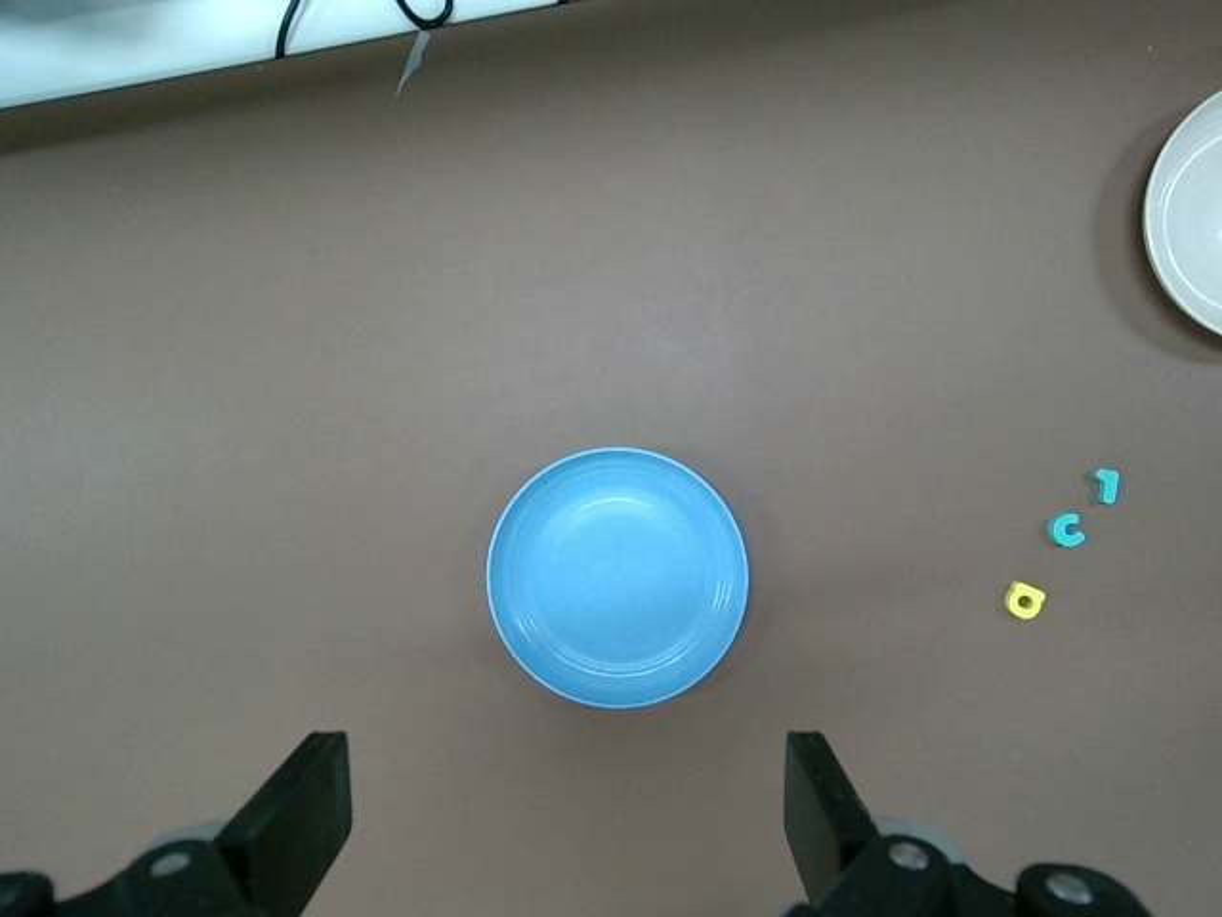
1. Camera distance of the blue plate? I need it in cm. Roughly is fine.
About 57 cm.
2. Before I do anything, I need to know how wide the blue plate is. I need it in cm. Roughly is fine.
About 20 cm.
